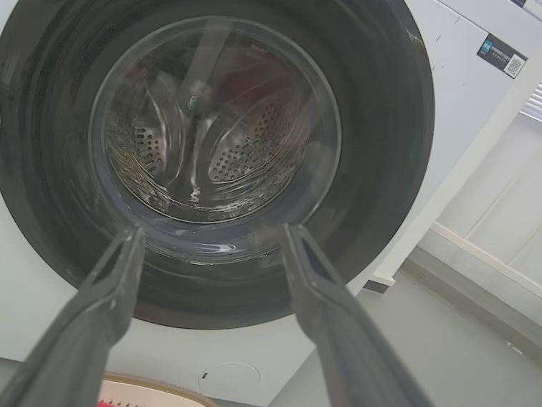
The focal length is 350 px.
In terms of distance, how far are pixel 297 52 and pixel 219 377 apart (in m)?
0.55

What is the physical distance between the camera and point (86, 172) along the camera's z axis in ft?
1.36

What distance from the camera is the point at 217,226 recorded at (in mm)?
526

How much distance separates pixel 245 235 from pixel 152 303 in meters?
0.17

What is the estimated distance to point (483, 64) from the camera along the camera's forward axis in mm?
449

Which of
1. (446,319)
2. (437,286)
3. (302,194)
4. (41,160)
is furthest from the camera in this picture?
(437,286)

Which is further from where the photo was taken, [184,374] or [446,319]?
[446,319]

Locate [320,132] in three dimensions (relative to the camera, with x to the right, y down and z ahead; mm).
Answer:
(58, -87, 450)

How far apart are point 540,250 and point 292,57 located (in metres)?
1.88

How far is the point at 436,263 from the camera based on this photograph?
1.96 meters

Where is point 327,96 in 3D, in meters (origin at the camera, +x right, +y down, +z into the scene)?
(0.062, -0.122, 0.417)

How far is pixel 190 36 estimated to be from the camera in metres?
0.38

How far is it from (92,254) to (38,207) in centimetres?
8.9

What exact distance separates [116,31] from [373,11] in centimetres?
25.2

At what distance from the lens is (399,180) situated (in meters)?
0.45

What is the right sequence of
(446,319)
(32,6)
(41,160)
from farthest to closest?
(446,319) → (41,160) → (32,6)

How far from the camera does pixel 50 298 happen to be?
1.566 feet

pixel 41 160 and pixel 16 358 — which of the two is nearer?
pixel 41 160

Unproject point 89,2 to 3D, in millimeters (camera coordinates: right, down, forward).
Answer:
(-170, -190, 311)

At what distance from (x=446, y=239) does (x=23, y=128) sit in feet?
6.70

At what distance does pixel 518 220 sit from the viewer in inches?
71.46

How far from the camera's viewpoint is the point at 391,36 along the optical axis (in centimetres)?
36.6

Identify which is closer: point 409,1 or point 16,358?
point 409,1
